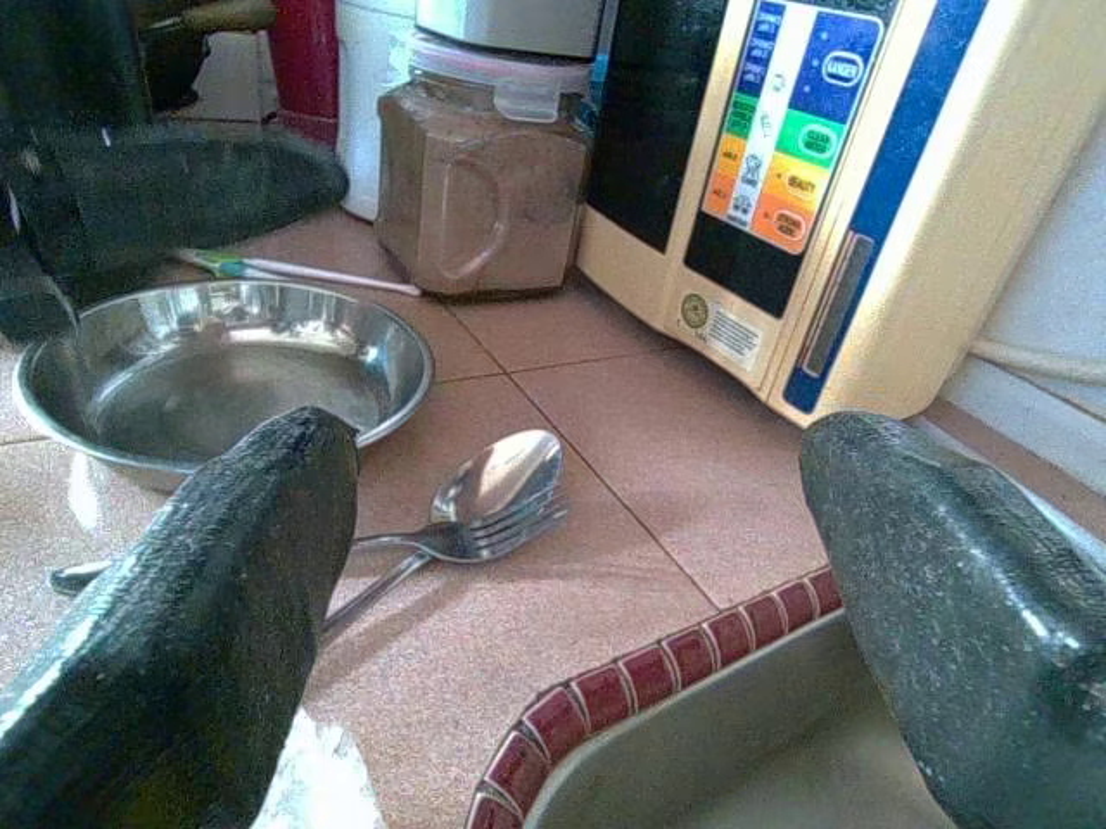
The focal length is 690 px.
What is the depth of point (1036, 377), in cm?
39.6
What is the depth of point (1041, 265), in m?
0.386
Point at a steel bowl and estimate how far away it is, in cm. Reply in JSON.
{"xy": [166, 372], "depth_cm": 32.3}
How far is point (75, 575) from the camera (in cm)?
22.8
